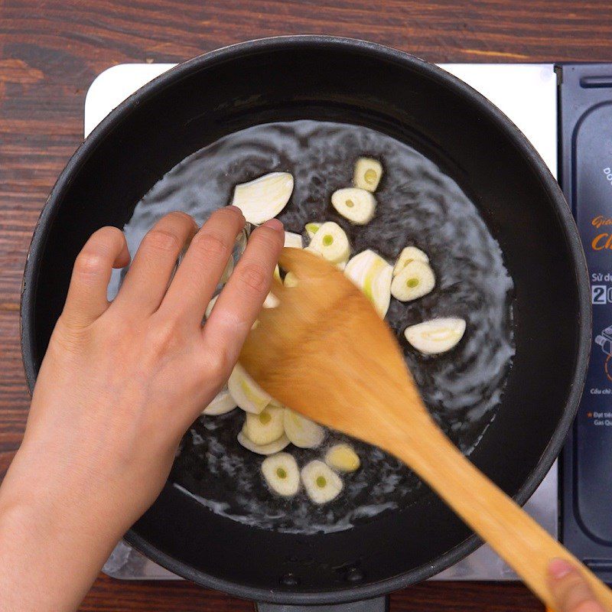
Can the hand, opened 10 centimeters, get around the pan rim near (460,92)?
nope
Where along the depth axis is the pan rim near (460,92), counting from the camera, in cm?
47.2 centimeters
